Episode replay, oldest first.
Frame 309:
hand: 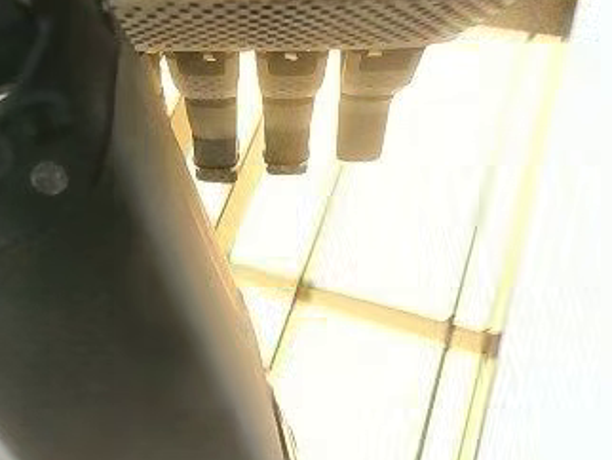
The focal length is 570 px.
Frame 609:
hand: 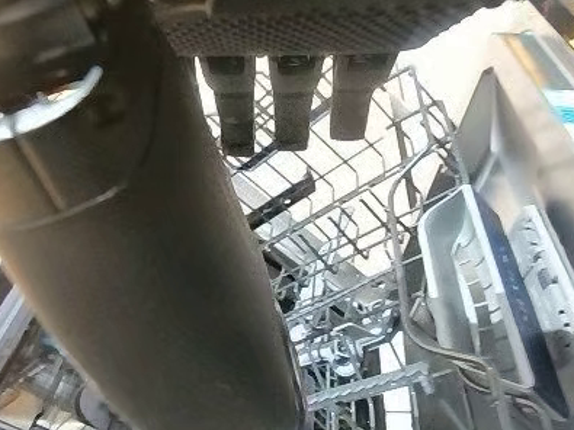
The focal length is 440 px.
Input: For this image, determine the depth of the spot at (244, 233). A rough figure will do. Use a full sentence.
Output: The z-distance from the camera to the spot at (244, 233) is 8 cm.
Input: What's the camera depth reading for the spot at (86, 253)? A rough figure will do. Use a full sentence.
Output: In camera coordinates, the spot at (86, 253) has a depth of 6 cm.
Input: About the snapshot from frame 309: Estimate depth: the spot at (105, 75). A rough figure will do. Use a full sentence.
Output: As far as I can tell, the spot at (105, 75) is 6 cm from the camera.
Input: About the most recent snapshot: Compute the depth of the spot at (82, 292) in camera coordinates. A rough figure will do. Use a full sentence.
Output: Relative to the camera, the spot at (82, 292) sits at a depth of 7 cm.
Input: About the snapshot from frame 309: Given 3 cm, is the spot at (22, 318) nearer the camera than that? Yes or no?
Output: No
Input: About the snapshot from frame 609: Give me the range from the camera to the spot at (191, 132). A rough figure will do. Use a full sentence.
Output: In camera coordinates, the spot at (191, 132) has a depth of 6 cm.
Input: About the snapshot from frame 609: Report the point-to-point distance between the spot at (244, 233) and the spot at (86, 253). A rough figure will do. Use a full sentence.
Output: The vector from the spot at (244, 233) to the spot at (86, 253) has a length of 3 cm.
